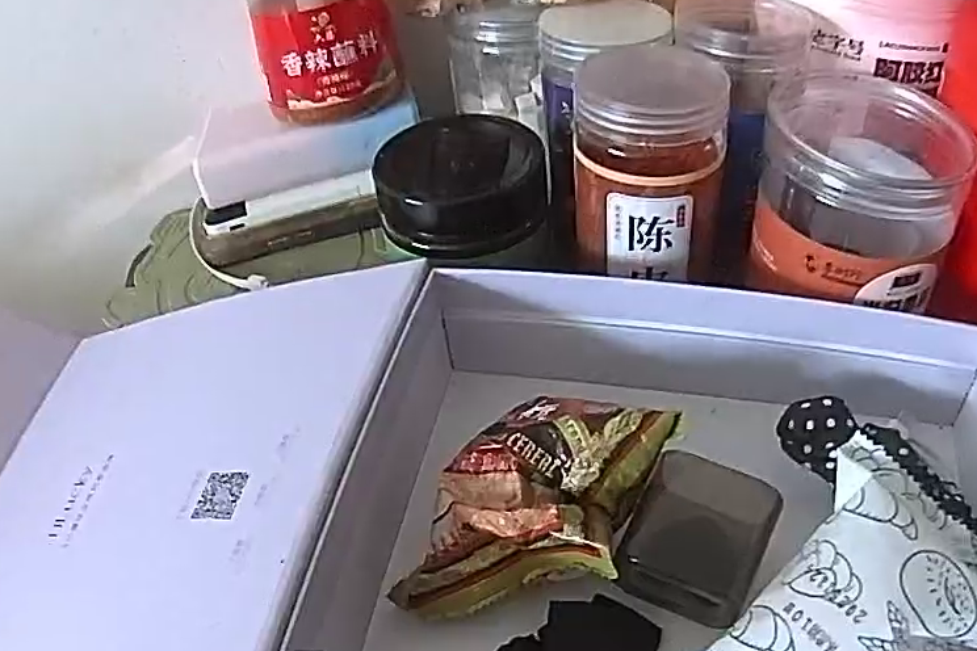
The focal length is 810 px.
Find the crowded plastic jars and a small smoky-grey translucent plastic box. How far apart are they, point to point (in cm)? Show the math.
Crowded plastic jars: at (649, 177), depth ≈ 28.6 cm
Small smoky-grey translucent plastic box: at (695, 532), depth ≈ 25.5 cm
Difference in the image plane ≈ 12.7 cm
Depth difference = 28.6 − 25.5 = 3.1 cm
Straight-line distance = √(difference in the image plane² + depth difference²) = √(12.7² + 3.1²) = 13.1 cm
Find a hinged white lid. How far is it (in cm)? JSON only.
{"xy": [108, 546], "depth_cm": 26.5}
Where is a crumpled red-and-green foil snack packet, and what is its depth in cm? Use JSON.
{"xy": [528, 504], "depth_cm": 25.7}
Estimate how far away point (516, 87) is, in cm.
36.7
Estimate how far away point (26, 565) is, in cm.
28.0
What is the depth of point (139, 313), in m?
0.40
